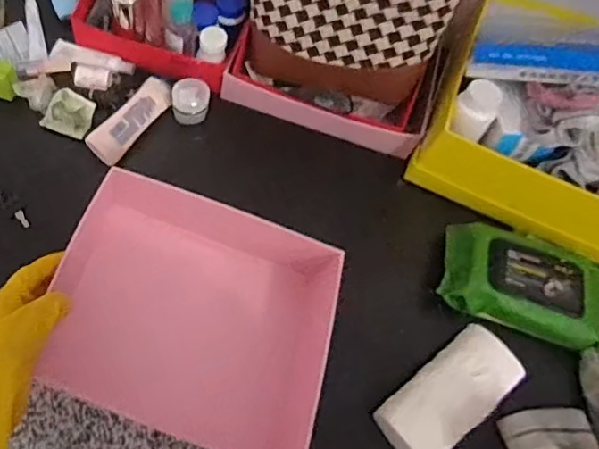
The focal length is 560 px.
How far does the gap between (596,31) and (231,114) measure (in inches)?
16.76

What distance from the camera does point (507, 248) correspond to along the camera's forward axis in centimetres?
67.9

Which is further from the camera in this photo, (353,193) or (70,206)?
(353,193)

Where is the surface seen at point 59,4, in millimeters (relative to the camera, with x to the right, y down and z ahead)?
(-353, -325, 728)

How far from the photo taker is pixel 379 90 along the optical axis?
2.377ft

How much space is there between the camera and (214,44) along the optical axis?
2.216ft

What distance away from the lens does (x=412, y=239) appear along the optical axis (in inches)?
29.35

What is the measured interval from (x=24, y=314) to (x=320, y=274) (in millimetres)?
334

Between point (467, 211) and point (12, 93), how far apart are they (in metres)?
0.592

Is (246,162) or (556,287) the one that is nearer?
(556,287)

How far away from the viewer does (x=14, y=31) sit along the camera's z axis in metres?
0.700

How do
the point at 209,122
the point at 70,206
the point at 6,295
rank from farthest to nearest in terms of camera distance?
the point at 209,122 → the point at 70,206 → the point at 6,295

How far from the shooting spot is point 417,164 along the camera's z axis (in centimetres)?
71.9

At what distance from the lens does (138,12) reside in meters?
0.660

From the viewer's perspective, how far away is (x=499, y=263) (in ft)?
2.195

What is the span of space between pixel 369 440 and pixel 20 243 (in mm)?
432

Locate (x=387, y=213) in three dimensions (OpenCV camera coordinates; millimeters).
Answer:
(103, -21, 748)

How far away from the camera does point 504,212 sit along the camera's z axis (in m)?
0.725

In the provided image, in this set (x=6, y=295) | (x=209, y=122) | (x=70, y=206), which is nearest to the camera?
(x=6, y=295)

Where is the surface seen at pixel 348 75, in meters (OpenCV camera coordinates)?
(0.059, -0.197, 0.725)

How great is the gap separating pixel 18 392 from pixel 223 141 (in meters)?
0.403

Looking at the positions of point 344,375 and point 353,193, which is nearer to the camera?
point 344,375

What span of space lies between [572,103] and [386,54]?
7.48 inches
